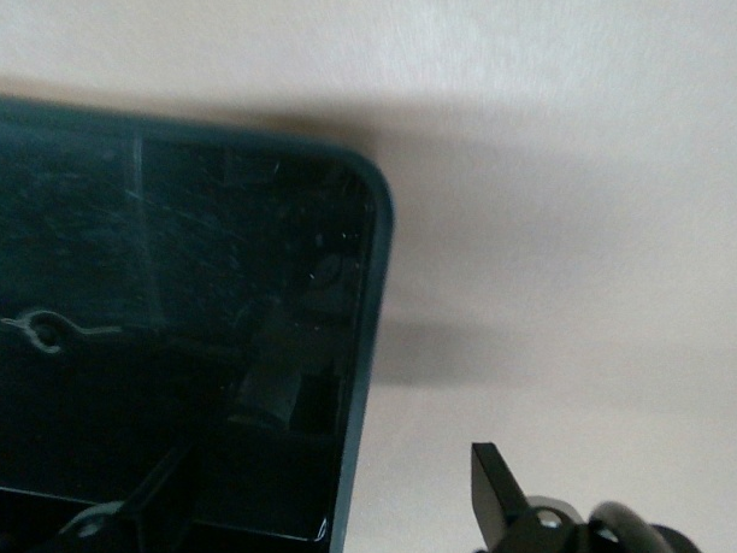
(1) At what distance from the camera does the spot at pixel x=154, y=378 appear? Tell me briefly.
Solution: The camera is 21 centimetres from the spot at pixel x=154, y=378.
(2) At what distance from the camera does the spot at pixel x=98, y=193 appear? Tell me briefly.
Solution: The camera is 19 centimetres from the spot at pixel x=98, y=193.
(3) At what distance from the camera does the spot at pixel x=467, y=330 appear? Tell me briefly.
Solution: The camera is 21 centimetres from the spot at pixel x=467, y=330.
